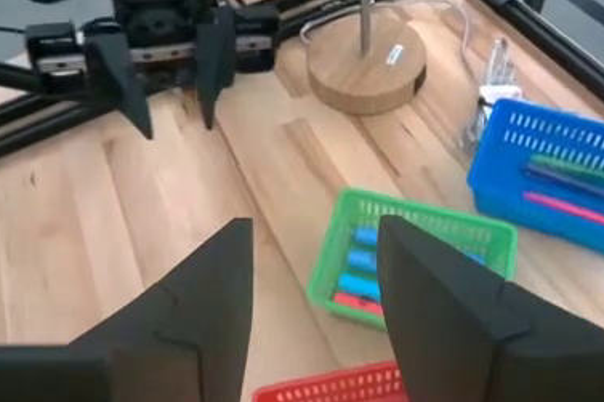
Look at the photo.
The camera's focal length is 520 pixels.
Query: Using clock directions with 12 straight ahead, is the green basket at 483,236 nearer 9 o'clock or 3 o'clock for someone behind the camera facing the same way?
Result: 3 o'clock
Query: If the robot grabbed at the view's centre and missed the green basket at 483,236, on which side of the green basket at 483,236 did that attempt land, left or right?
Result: Left
